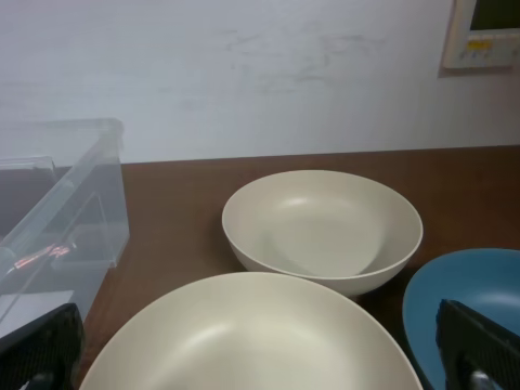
Prompt: In the wrist cam view, is the larger cream bowl at pixel <255, 336> up or down from where the gripper points, and by how much in centimetres? Leave out the unit. Use signs: + is up.
Response: -15.1

Prompt: What side-to-side motion aligns the claw with the blue bowl at pixel <515, 298> in centimetres? Leave out the unit. Use signs: + is right.
Response: 23.1

Prompt: Would the gripper still be short of the blue bowl at pixel <515, 298> after advancing 40 centimetres in the direction it points?
Response: no

Prompt: fingertips to the larger cream bowl at pixel <255, 336>, forward component along the approach axis only in centimetres? Leave out the unit.
Response: 13.8

Prompt: State the lateral offset of the larger cream bowl at pixel <255, 336> with respect to the gripper tips. Report lengths in centimetres. Leave out the unit. Positive means right.
Response: 0.2

